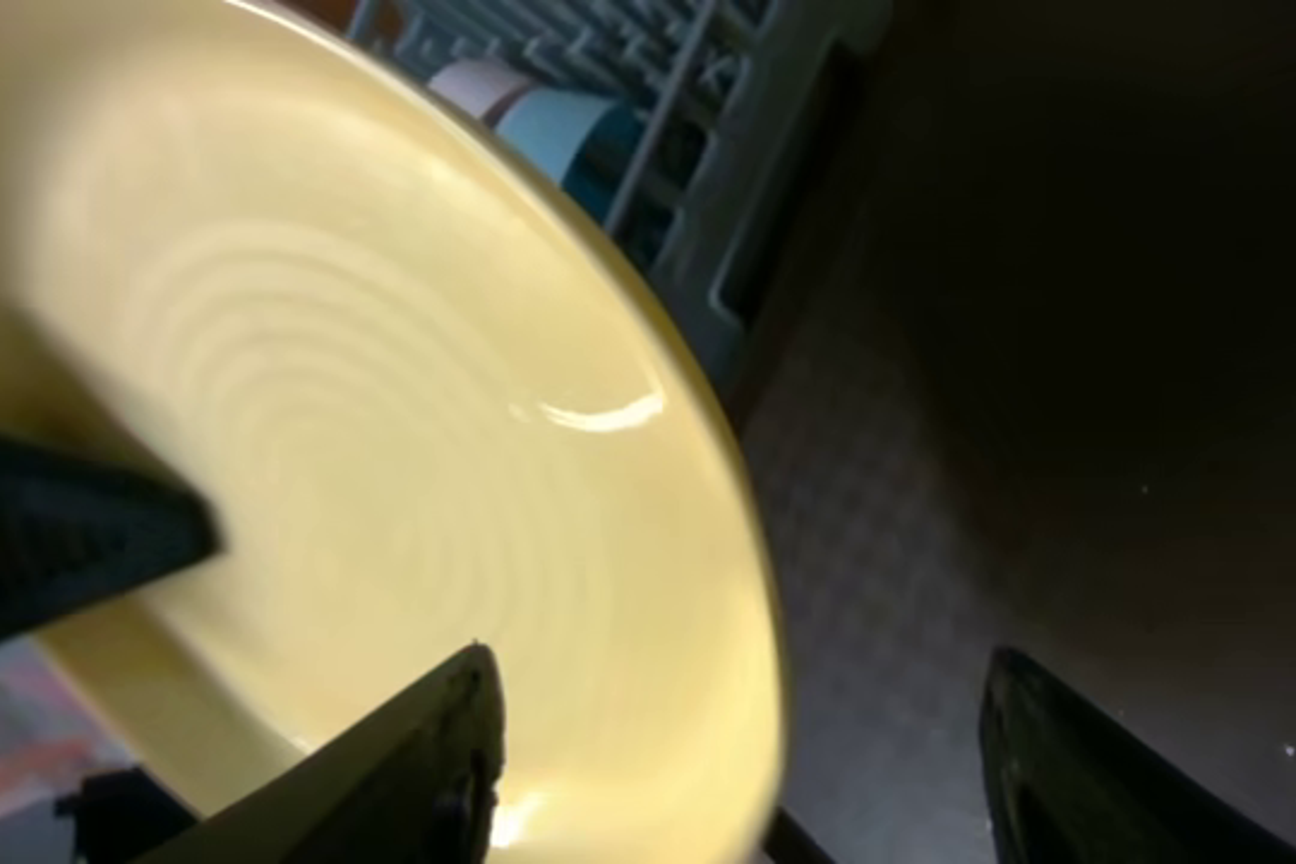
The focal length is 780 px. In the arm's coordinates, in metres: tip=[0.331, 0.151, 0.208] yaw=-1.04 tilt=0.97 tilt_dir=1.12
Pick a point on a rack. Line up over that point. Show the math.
Rack: pixel (764, 145)
Spot straight below the gripper: (1154, 703)
Error right in the picture ≈ -0.124 m
Error up in the picture ≈ 0.256 m
Picture right, in the arm's axes = (cos(yaw), sin(yaw)) = (cos(-1.04), sin(-1.04)) = (0.506, -0.862)
Picture up, in the arm's axes = (-sin(yaw), cos(yaw)) = (0.862, 0.506)
Move = error right × picture right + error up × picture up = -0.124 × (0.506, -0.862) + 0.256 × (0.862, 0.506) = (0.158, 0.236) m
Target = tip + move = (0.331, 0.151) + (0.158, 0.236) = (0.489, 0.387) m
Length of the move = √(0.158² + 0.236²) = 0.284 m
Lined up before moving (within 0.02 m)? 0.284 ≥ 0.02, so no
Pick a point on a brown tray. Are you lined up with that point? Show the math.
Brown tray: pixel (1124, 361)
Spot straight below the gripper: (1154, 703)
Error right in the picture ≈ 0.009 m (measured in the arm's xy plane; from this camera angle, the point appears left of the landing spot)
Error up in the picture ≈ 0.119 m
Picture right, in the arm's axes = (cos(yaw), sin(yaw)) = (cos(-1.04), sin(-1.04)) = (0.506, -0.862)
Picture up, in the arm's axes = (-sin(yaw), cos(yaw)) = (0.862, 0.506)
Move = error right × picture right + error up × picture up = 0.009 × (0.506, -0.862) + 0.119 × (0.862, 0.506) = (0.107, 0.052) m
Target = tip + move = (0.331, 0.151) + (0.107, 0.052) = (0.438, 0.203) m
Length of the move = √(0.107² + 0.052²) = 0.119 m
Lined up (within 0.02 m)? 0.119 ≥ 0.02, so no
